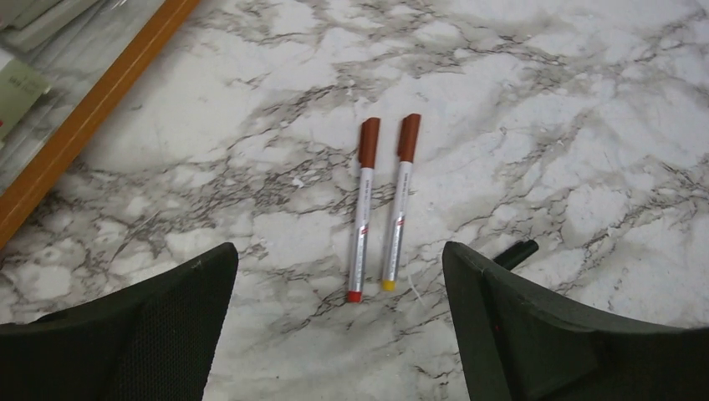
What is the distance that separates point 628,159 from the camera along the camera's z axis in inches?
13.40

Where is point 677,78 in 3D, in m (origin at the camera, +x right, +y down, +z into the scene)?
(0.329, -0.130, 0.370)

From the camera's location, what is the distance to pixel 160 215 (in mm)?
252

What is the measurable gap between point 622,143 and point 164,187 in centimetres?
40.2

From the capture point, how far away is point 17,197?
21.4cm

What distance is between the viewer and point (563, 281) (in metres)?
0.305

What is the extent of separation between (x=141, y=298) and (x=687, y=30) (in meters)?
0.544

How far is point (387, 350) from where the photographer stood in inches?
10.53

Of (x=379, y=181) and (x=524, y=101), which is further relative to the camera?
(x=524, y=101)

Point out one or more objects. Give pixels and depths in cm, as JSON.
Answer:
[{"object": "dark cap", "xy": [514, 252], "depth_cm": 29.2}]

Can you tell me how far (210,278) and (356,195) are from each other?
0.172 metres

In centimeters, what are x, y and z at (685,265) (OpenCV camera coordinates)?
(30.4, 5.6, 33.3)

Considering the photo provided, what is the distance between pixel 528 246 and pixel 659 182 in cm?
16.6

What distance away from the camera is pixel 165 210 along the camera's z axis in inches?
9.95

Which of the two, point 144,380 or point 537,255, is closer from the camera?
point 144,380

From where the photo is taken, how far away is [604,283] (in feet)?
1.027

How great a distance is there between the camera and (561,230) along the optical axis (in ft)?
1.028
